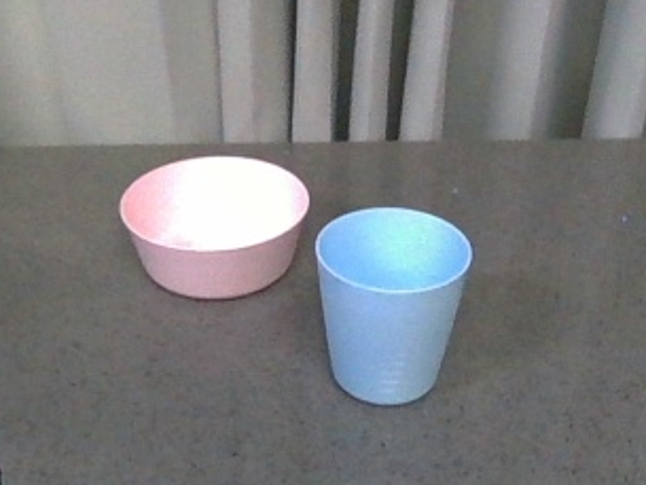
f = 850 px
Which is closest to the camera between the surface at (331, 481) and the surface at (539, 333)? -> the surface at (331, 481)
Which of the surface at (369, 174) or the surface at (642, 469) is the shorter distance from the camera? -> the surface at (642, 469)
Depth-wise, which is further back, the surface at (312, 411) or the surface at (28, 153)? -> the surface at (28, 153)
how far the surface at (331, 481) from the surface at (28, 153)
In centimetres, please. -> roughly 43.5 cm
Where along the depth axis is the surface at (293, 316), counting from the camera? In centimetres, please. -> roughly 50.4 cm
